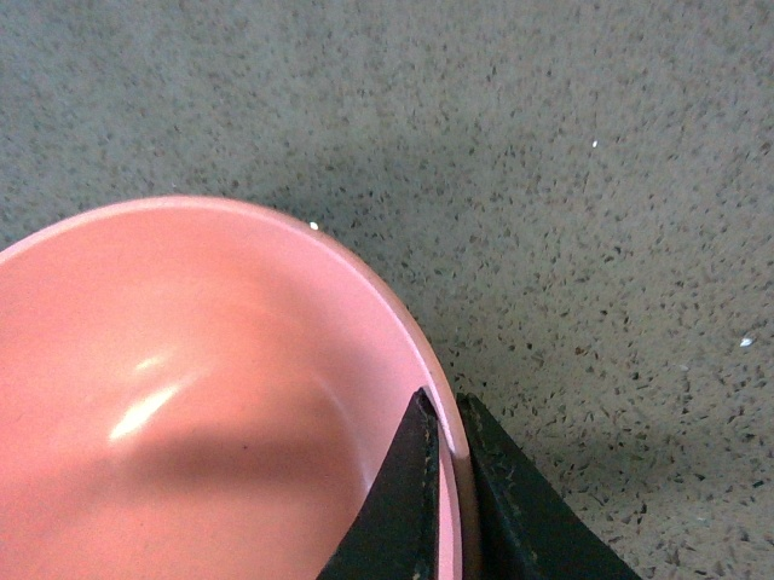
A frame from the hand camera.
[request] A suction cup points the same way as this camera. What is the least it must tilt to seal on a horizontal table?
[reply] 24 degrees.
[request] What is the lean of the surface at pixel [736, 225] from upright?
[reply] 90 degrees.
